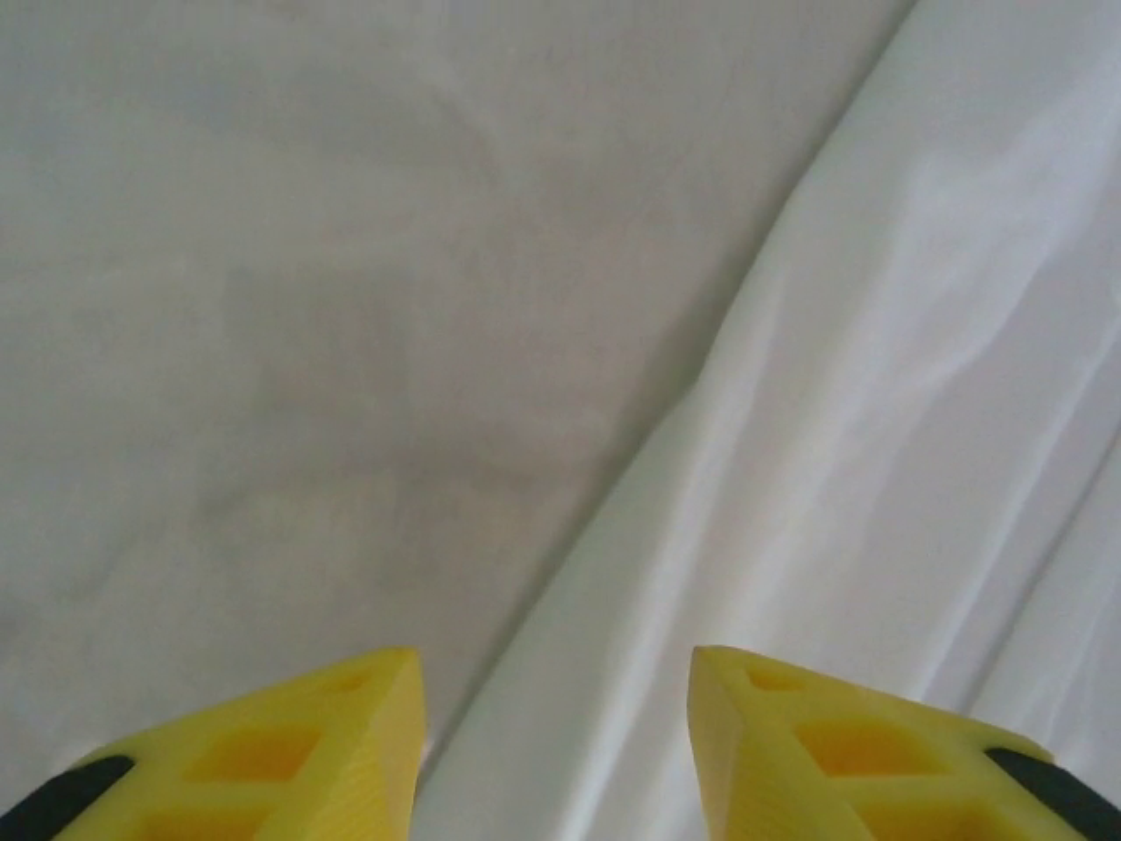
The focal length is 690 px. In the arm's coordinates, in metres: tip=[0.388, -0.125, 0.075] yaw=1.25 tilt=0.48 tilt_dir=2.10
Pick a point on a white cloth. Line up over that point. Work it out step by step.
White cloth: at (850, 507)
Going straight down, the gripper lands at: (470, 570)
Offset right in the image ≈ 0.094 m
Offset up in the image ≈ 0.006 m
Image right, in the arm's axes = (cos(yaw), sin(yaw)) = (cos(1.25), sin(1.25)) = (0.315, 0.949)
Image up, in the arm's axes = (-sin(yaw), cos(yaw)) = (-0.949, 0.315)
Move = offset right · image right + offset up · image up = 0.094 · (0.315, 0.949) + 0.006 · (-0.949, 0.315) = (0.024, 0.091) m
Target = tip + move = (0.388, -0.125) + (0.024, 0.091) = (0.412, -0.034) m
Distance to move = √(0.024² + 0.091²) = 0.094 m
Lined up to begin with (within 0.02 m)? 0.094 ≥ 0.02, so no
